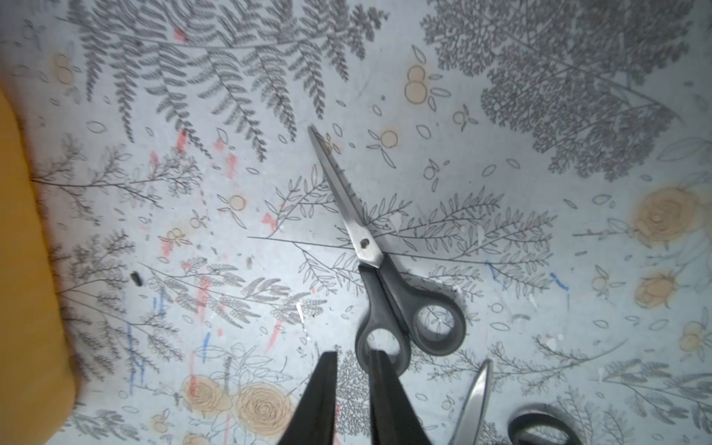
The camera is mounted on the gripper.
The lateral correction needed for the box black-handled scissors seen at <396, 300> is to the right.
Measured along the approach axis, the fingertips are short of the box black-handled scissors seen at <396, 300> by 4.2 centimetres.
